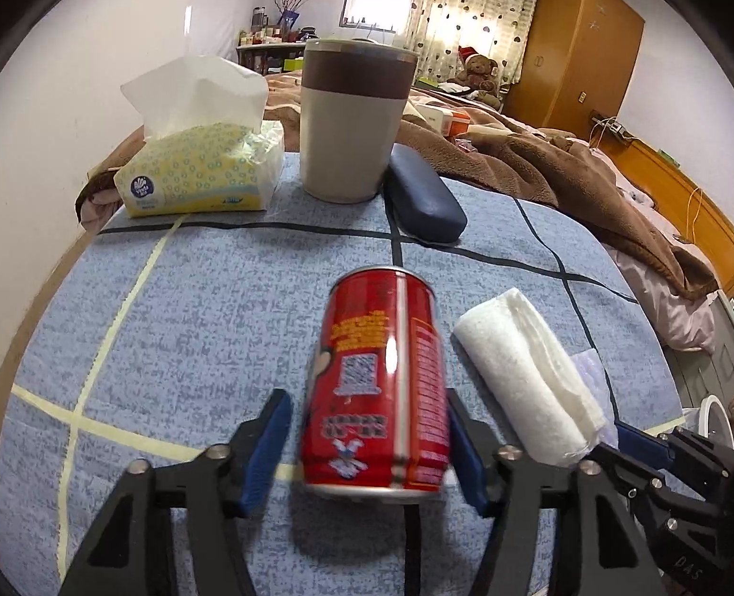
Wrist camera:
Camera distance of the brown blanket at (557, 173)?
50.6 cm
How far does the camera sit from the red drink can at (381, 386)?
8.8 cm
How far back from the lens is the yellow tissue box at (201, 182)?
17.7 cm
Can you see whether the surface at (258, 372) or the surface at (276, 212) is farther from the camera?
The surface at (276, 212)
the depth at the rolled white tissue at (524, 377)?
12.7 cm
